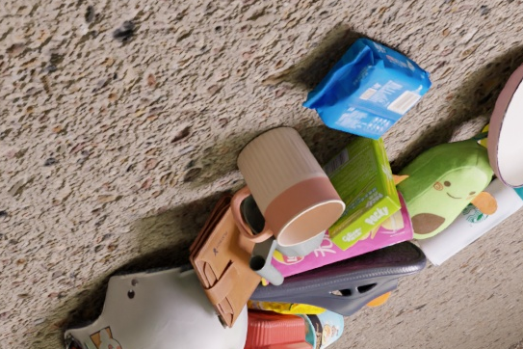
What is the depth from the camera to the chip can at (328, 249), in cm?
117.0
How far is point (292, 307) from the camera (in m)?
1.330
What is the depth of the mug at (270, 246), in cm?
107.7
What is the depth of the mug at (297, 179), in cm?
97.8
